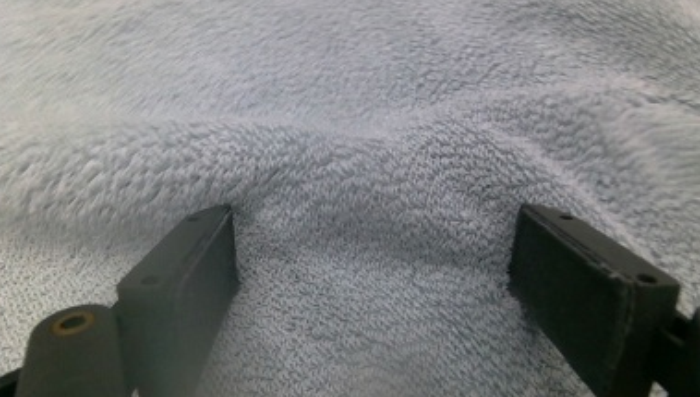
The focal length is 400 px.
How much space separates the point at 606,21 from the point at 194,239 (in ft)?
0.497

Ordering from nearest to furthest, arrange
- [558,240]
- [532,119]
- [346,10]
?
1. [558,240]
2. [532,119]
3. [346,10]

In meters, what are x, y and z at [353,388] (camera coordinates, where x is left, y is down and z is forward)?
(-0.001, 0.042, 0.087)

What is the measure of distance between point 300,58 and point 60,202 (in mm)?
88

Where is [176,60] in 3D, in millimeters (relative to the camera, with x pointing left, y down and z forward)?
(66, -53, 151)

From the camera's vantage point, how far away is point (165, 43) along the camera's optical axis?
158 millimetres

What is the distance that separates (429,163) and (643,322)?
5.5cm

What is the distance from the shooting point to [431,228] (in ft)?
0.318

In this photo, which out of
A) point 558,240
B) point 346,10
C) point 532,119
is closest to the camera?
point 558,240

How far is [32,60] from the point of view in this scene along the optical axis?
0.158 meters

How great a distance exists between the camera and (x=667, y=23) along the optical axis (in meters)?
0.138

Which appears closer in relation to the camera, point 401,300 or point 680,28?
point 401,300

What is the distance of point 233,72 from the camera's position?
143 mm

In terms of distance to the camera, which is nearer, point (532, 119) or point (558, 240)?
point (558, 240)

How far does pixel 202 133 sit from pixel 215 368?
2.35 inches

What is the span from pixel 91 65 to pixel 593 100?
6.98 inches

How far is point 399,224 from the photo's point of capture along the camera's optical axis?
9.8 centimetres

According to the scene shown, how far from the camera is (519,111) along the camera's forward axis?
0.384ft

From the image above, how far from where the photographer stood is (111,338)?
5.9 centimetres

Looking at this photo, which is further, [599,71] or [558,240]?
[599,71]

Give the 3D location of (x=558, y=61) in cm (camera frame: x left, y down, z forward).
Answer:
(-6.9, -4.5, 13.5)

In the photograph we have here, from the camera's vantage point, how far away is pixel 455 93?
0.412ft

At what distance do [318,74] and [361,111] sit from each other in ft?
0.080
